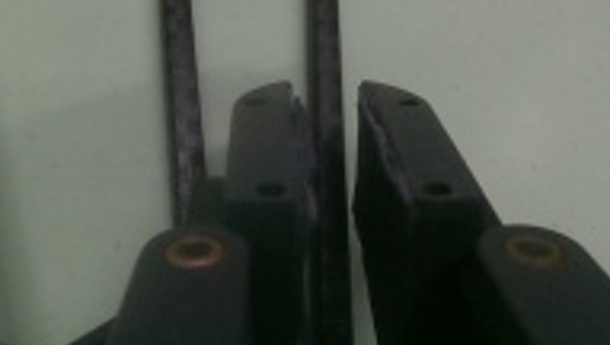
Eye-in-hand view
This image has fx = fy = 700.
Which is the closer of the two, the spot at [4, 311] or the spot at [285, 222]? -> spot at [285, 222]
Which is the closer of the two, the spot at [608, 27] or the spot at [27, 244]? -> spot at [27, 244]
Which is the closer of the two, the spot at [547, 36] or the spot at [122, 289]? -> spot at [122, 289]
Length of the straight line joining the spot at [122, 289] and the spot at [547, 36]? Answer in m. Round it. Number only. -> 0.10
Estimate how far from the lens the spot at [199, 75] is. Answer in m. Round it. Number only. -> 0.12
